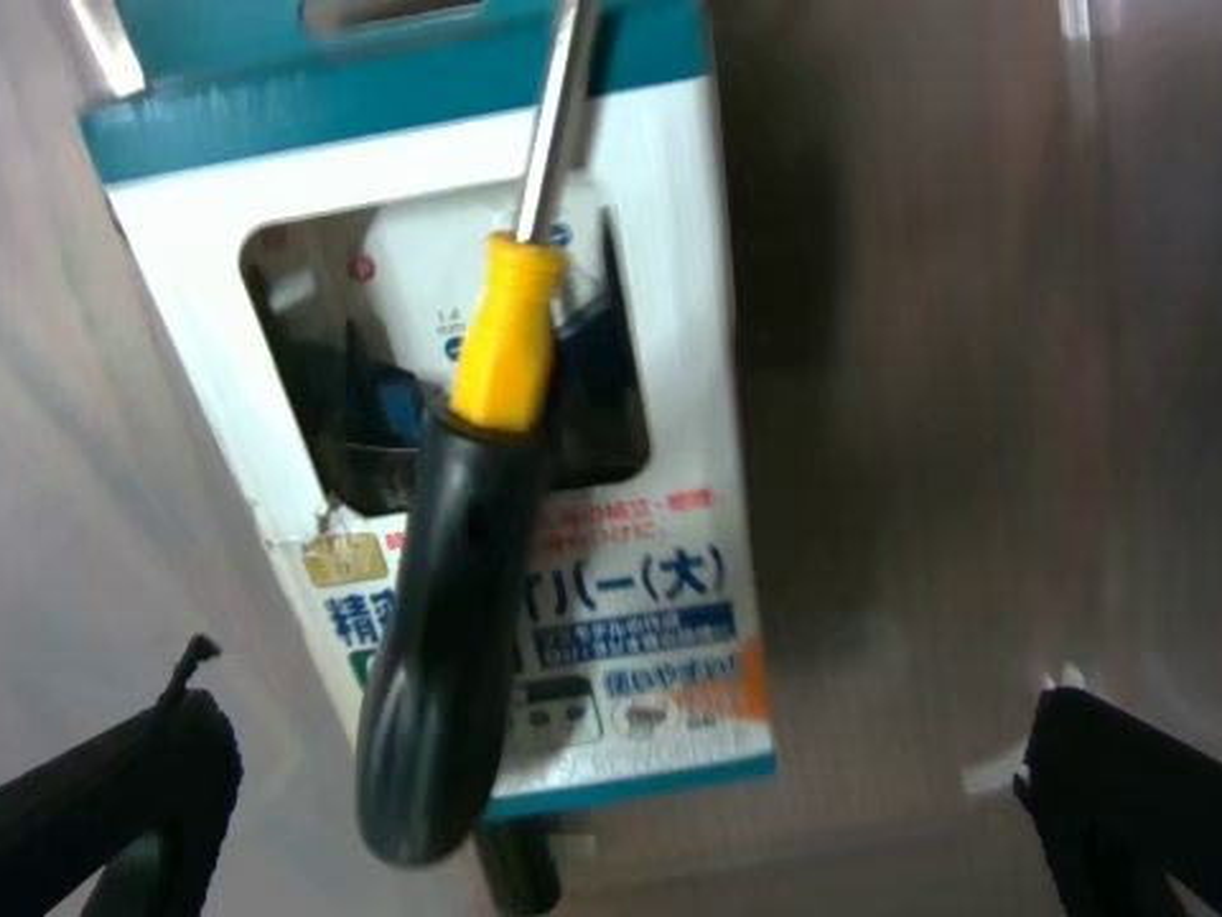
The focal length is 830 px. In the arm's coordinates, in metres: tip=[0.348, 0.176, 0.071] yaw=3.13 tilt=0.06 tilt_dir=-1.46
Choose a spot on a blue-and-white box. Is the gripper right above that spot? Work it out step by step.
Blue-and-white box: at (645, 546)
Going straight down, the gripper lands at: (626, 593)
Offset right in the picture ≈ 0.003 m
Offset up in the picture ≈ 0.009 m
Picture right, in the arm's axes = (cos(yaw), sin(yaw)) = (cos(3.13), sin(3.13)) = (-1.000, 0.012)
Picture up, in the arm's axes = (-sin(yaw), cos(yaw)) = (-0.012, -1.000)
Move = offset right * picture right + offset up * picture up = 0.003 * (-1.000, 0.012) + 0.009 * (-0.012, -1.000) = (-0.003, -0.009) m
Target = tip + move = (0.348, 0.176) + (-0.003, -0.009) = (0.345, 0.167) m
Length of the move = sqrt((-0.003)^2 + (-0.009)^2) = 0.009 m
Lined up (within 0.02 m)? 0.009 < 0.02, so yes
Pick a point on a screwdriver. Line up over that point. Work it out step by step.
Screwdriver: at (459, 587)
Going straight down, the gripper lands at: (626, 593)
Offset right in the picture ≈ -0.022 m
Offset up in the picture ≈ 0.010 m
Picture right, in the arm's axes = (cos(yaw), sin(yaw)) = (cos(3.13), sin(3.13)) = (-1.000, 0.012)
Picture up, in the arm's axes = (-sin(yaw), cos(yaw)) = (-0.012, -1.000)
Move = offset right * picture right + offset up * picture up = -0.022 * (-1.000, 0.012) + 0.010 * (-0.012, -1.000) = (0.022, -0.010) m
Target = tip + move = (0.348, 0.176) + (0.022, -0.010) = (0.370, 0.166) m
Length of the move = sqrt(0.022^2 + (-0.010)^2) = 0.024 m
Already lined up (within 0.02 m)? 0.024 >= 0.02, so no
